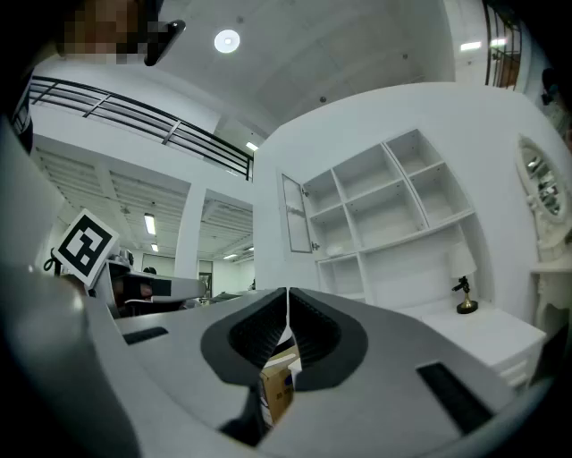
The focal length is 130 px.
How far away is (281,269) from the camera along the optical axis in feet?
4.847

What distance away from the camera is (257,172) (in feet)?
7.910

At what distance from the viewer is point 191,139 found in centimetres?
205.2

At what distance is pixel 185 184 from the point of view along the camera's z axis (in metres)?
1.572

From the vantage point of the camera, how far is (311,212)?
41.70 inches

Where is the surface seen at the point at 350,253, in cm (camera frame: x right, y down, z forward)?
(36.8, 16.2, 74.1)

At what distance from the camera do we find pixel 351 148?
3.733 feet

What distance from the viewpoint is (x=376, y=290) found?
788 mm

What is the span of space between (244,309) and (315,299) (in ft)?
0.161

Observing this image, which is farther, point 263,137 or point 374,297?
point 263,137

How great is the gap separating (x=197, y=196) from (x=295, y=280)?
5.294ft

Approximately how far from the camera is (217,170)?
6.377ft

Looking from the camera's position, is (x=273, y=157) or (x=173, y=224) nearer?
(x=273, y=157)

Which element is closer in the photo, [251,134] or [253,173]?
[253,173]

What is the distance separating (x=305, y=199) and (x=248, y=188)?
1.593m

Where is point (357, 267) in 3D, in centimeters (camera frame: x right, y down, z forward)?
(50.5, 30.7, 90.2)

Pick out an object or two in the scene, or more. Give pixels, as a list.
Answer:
- cardboard box (279,386)

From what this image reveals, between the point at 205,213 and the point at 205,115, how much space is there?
8.300 feet
